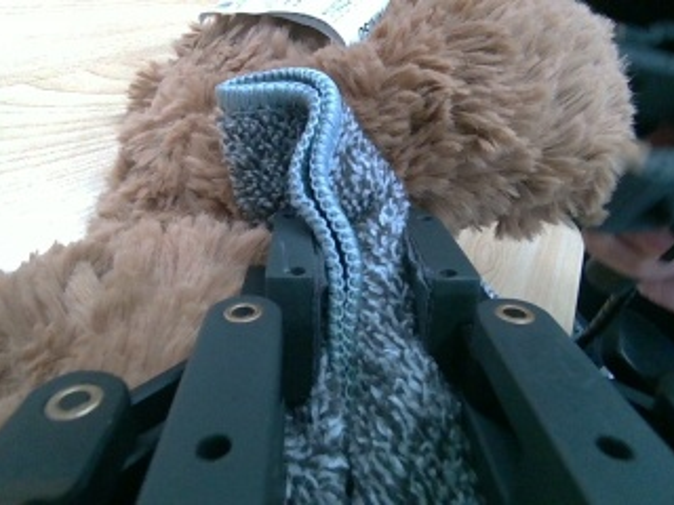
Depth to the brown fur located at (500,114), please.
Roughly 117 mm.

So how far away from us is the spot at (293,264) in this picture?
It's 86 mm away.

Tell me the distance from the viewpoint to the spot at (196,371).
Around 62 mm.

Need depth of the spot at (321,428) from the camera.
I'd estimate 82 mm.

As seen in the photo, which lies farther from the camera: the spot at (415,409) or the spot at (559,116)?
I'd go with the spot at (559,116).

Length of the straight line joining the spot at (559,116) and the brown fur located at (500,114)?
Roughly 18 mm in a straight line.

